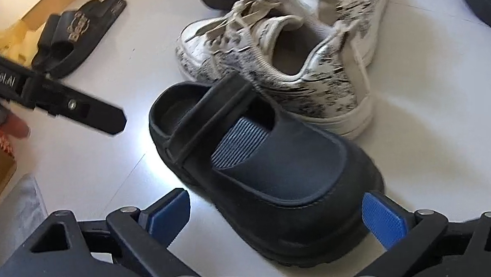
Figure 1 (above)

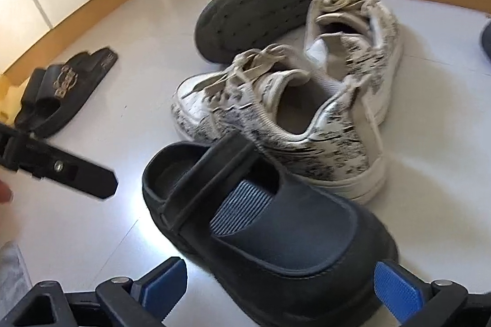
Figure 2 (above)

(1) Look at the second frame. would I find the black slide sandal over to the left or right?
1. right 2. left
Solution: 2
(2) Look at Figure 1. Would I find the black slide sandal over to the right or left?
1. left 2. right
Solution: 1
